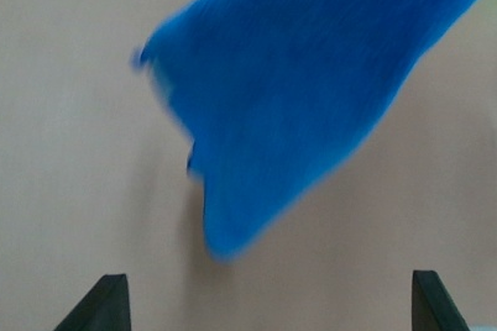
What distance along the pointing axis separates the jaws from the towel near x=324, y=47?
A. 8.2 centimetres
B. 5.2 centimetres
A
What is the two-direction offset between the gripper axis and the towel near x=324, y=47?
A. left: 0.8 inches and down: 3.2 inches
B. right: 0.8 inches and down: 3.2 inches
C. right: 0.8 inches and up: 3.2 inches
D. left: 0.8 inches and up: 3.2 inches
C
